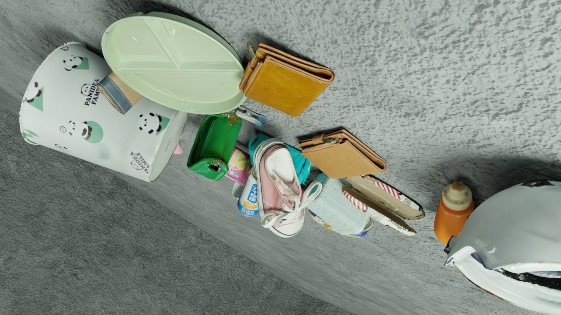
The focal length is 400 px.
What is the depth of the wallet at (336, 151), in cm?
69.0
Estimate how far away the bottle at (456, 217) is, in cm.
63.5
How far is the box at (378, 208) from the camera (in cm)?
74.6
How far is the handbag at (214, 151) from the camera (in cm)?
78.9
